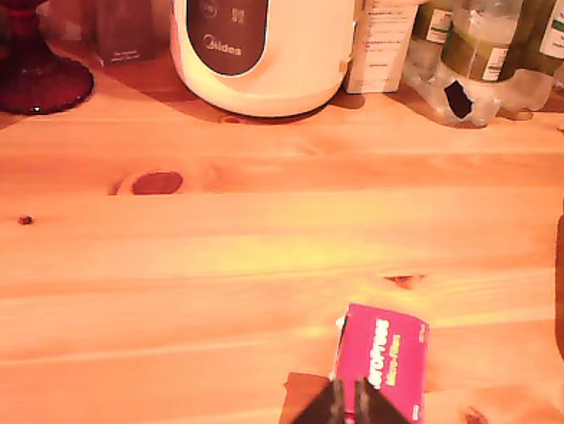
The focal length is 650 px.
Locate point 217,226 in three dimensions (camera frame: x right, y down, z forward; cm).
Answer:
(-4.4, 1.0, 44.3)

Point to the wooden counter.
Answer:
(147, 250)

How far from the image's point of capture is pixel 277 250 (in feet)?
1.410

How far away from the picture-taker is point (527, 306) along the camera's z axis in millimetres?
405

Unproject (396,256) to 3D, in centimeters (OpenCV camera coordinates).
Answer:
(7.8, 3.0, 43.4)

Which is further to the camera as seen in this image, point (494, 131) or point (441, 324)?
point (494, 131)

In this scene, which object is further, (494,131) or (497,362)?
(494,131)

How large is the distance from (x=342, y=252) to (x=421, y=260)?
0.177 feet

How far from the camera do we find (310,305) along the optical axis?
0.395 m

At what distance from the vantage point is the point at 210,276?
1.337 ft

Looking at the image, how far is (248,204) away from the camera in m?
0.463

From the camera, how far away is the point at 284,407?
1.096 feet

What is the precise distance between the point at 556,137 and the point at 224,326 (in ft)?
1.167

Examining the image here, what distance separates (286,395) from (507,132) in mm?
339

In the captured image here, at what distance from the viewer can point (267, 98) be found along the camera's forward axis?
0.514 meters

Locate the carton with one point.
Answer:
(383,362)

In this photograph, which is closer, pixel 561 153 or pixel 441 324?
pixel 441 324

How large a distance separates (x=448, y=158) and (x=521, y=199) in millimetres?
68

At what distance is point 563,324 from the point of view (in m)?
0.393
